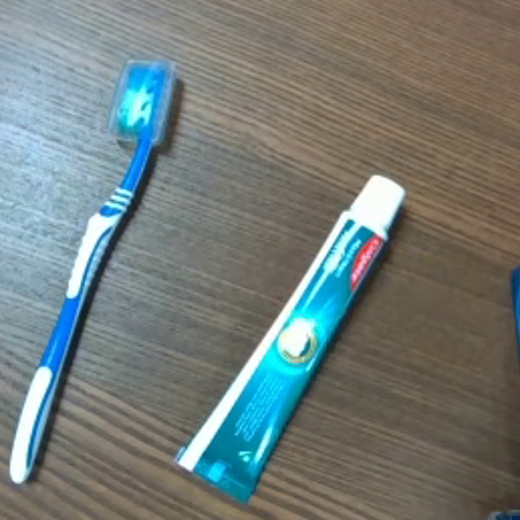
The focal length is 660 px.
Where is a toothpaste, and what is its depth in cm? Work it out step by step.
Position in the image: (222, 456)
Endpoints: (210, 481), (403, 190)
Size in pixels = √((403 − 210)² + (481 − 190)²) = 349 px
True size ≈ 14.2 cm
Distance from the camera = focal length × true size / size in pixels = 660 × 14.2 / 349 = 26.9 cm
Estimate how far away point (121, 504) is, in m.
0.274
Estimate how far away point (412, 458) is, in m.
0.274
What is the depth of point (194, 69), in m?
0.290
